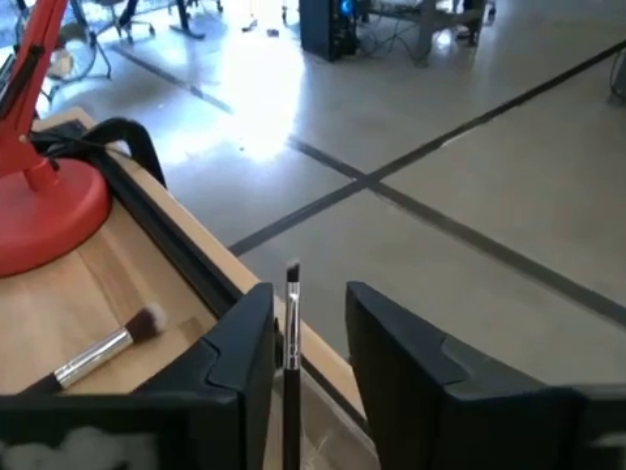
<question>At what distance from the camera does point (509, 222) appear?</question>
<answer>1652 mm or so.</answer>
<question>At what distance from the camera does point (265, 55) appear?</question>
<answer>3347 mm or so.</answer>
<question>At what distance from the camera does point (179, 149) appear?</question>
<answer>2258 mm or so.</answer>
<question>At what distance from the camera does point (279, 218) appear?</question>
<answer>1740 mm or so.</answer>
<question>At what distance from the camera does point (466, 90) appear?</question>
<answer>2584 mm or so.</answer>
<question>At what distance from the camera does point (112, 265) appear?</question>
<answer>317 mm or so.</answer>
